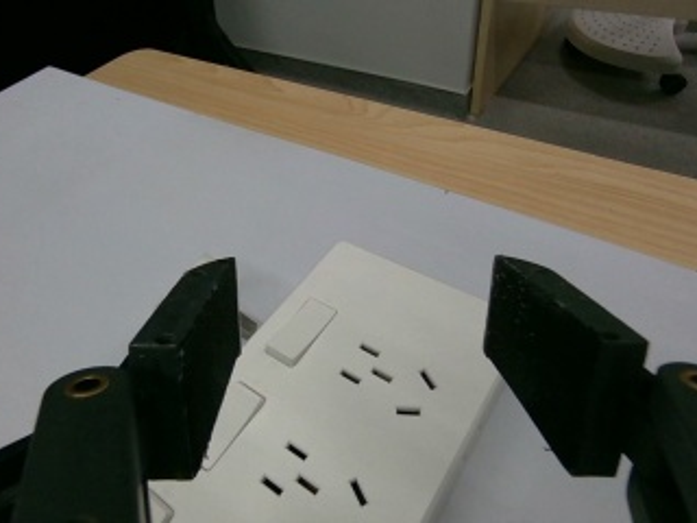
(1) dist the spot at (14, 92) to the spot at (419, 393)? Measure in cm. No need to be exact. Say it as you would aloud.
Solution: forty-five centimetres
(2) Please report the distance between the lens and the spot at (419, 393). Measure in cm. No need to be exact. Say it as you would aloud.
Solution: sixteen centimetres
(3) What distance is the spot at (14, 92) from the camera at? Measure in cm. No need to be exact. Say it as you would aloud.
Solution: forty centimetres
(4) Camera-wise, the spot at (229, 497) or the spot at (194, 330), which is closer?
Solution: the spot at (194, 330)
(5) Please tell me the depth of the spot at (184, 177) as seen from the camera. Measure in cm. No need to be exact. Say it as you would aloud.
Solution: thirty centimetres
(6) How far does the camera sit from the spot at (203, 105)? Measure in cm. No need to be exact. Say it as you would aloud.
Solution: forty centimetres
